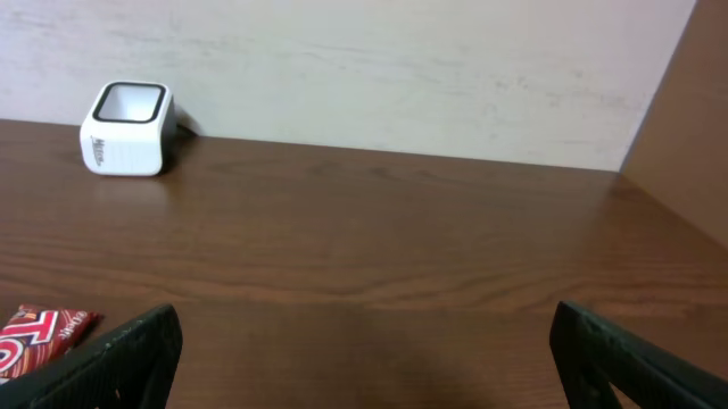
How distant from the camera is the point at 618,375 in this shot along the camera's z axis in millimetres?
72

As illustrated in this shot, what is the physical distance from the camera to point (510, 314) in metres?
0.317

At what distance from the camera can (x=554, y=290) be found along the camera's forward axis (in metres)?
0.349

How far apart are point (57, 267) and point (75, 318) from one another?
8.1cm

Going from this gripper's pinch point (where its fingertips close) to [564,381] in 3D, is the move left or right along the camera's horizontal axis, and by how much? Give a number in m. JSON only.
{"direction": "right", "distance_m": 0.051}

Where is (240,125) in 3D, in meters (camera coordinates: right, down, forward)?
(-0.184, -0.119, 0.564)

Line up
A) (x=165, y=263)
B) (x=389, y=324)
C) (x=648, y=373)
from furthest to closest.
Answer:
(x=165, y=263), (x=389, y=324), (x=648, y=373)

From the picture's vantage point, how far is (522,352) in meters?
0.283

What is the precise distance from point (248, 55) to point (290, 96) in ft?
0.258

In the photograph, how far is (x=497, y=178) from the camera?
54.8cm

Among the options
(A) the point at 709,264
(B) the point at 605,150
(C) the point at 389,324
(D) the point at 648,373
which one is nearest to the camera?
(D) the point at 648,373

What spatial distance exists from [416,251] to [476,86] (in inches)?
11.85

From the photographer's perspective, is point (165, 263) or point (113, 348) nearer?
point (113, 348)

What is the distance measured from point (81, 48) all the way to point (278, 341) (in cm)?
50.8

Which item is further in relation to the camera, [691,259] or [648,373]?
[691,259]

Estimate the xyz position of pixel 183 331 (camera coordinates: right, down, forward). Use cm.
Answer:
(-13.0, 9.4, 26.8)

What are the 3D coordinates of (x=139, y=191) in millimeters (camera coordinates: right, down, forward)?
(-253, -13, 419)

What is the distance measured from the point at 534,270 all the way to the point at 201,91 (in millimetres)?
496

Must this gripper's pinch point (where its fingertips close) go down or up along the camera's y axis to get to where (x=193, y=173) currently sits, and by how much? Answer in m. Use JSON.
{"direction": "up", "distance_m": 0.073}

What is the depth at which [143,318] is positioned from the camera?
0.276 feet

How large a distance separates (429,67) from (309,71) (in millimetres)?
172

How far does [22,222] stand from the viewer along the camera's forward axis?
354 mm

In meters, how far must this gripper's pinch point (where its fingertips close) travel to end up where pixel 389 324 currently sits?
0.209

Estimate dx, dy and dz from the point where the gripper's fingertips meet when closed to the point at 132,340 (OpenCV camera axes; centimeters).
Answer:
(-4.7, -0.6, -1.9)

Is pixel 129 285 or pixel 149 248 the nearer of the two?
pixel 129 285

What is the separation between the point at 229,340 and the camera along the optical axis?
26.6 cm

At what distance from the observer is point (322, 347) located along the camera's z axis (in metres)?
0.269
